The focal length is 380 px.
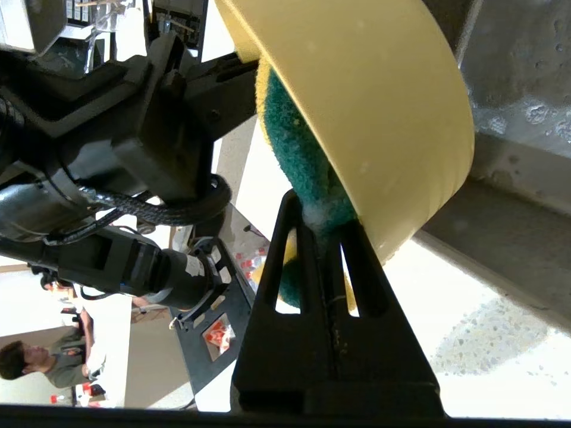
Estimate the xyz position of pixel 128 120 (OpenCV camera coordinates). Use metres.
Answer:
(-0.071, -0.042, 0.171)

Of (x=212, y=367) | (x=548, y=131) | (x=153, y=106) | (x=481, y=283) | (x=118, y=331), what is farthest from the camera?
(x=118, y=331)

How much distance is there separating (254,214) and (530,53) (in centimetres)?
35.6

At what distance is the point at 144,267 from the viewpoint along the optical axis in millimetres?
506

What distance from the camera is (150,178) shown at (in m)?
0.18

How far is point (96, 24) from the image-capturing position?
1.01m

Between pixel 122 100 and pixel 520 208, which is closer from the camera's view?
pixel 122 100

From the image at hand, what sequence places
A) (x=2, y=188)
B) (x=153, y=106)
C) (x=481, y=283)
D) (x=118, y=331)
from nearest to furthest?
(x=153, y=106), (x=2, y=188), (x=481, y=283), (x=118, y=331)

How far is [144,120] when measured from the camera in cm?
16.8

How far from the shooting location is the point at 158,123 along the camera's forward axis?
176 millimetres

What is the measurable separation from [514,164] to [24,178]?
0.45 meters

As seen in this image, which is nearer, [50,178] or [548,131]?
[50,178]

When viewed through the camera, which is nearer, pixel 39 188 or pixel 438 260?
pixel 39 188

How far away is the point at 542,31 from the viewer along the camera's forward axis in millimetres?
395

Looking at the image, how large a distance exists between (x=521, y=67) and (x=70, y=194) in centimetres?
45.3

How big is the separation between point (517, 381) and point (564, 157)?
0.26 m

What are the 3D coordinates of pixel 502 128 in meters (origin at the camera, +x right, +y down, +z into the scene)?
(0.246, -0.097, 0.431)

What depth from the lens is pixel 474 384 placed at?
0.810 feet

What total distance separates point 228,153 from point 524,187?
1.221 feet

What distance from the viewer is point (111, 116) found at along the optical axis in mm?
179

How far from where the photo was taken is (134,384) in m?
1.54

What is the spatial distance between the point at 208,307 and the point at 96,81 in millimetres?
464

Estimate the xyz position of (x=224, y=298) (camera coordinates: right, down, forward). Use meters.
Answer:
(-0.095, 0.132, 0.592)
